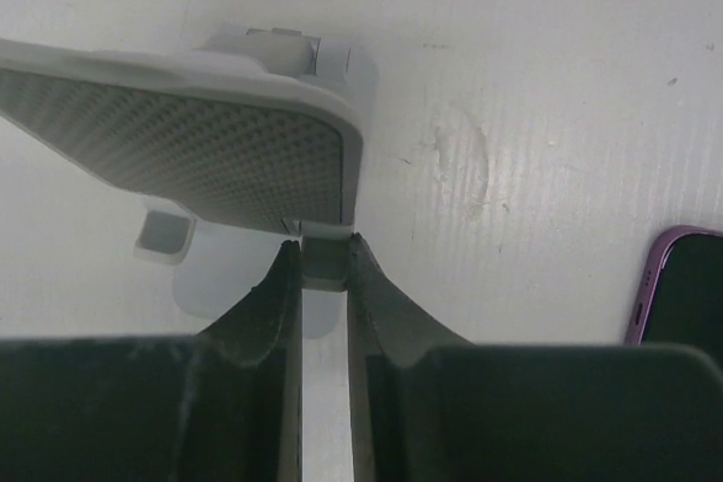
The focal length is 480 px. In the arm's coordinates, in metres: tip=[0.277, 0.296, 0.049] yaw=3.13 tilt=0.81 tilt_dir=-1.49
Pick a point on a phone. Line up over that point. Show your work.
Phone: at (678, 309)
Spot straight below the gripper: (326, 249)
Error right in the image ≈ 0.124 m
Error up in the image ≈ -0.026 m
Image right, in the arm's axes = (cos(yaw), sin(yaw)) = (cos(3.13), sin(3.13)) = (-1.000, 0.012)
Image up, in the arm's axes = (-sin(yaw), cos(yaw)) = (-0.012, -1.000)
Move = error right · image right + error up · image up = 0.124 · (-1.000, 0.012) + (-0.026) · (-0.012, -1.000) = (-0.124, 0.027) m
Target = tip + move = (0.277, 0.296) + (-0.124, 0.027) = (0.153, 0.323) m
Length of the move = √((-0.124)² + 0.027²) = 0.127 m
Lined up before the move (within 0.02 m)? 0.127 ≥ 0.02, so no
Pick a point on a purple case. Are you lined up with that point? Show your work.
Purple case: at (658, 253)
Spot straight below the gripper: (326, 249)
Error right in the image ≈ 0.117 m
Error up in the image ≈ -0.006 m
Image right, in the arm's axes = (cos(yaw), sin(yaw)) = (cos(3.13), sin(3.13)) = (-1.000, 0.012)
Image up, in the arm's axes = (-sin(yaw), cos(yaw)) = (-0.012, -1.000)
Move = error right · image right + error up · image up = 0.117 · (-1.000, 0.012) + (-0.006) · (-0.012, -1.000) = (-0.117, 0.007) m
Target = tip + move = (0.277, 0.296) + (-0.117, 0.007) = (0.160, 0.303) m
Length of the move = √((-0.117)² + 0.007²) = 0.117 m
Lined up (within 0.02 m)? 0.117 ≥ 0.02, so no
